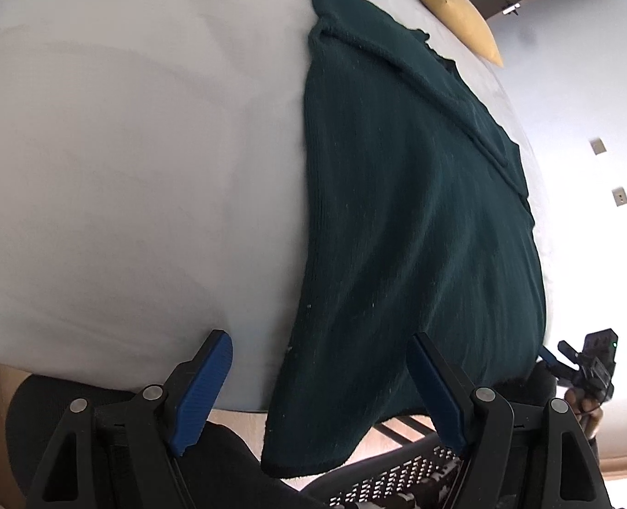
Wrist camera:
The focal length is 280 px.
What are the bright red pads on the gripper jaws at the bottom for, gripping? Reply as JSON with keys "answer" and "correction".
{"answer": "probably gripping, as they line the inner faces of the jaws", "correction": "the pads are blue, not red"}

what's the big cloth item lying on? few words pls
A pale sheet, likely on a bed

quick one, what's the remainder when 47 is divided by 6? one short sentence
The remainder is 5.

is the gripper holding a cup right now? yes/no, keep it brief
No, no cup there

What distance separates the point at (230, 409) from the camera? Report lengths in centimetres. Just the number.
11.6

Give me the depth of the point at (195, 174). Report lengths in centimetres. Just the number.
12.8

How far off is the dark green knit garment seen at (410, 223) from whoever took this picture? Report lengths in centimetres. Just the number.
18.1

